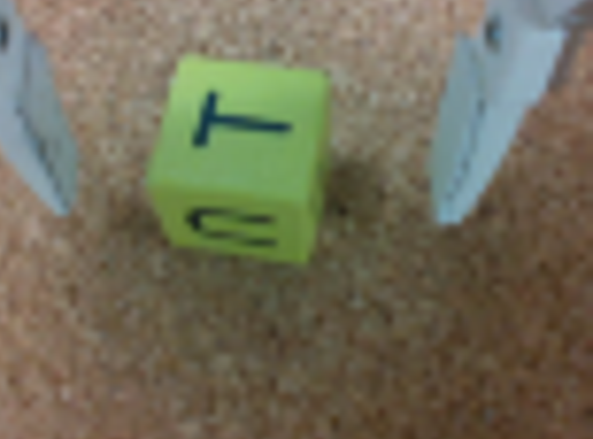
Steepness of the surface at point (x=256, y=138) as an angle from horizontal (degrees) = 1
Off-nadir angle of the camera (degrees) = 27
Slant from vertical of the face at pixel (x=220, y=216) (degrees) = 2
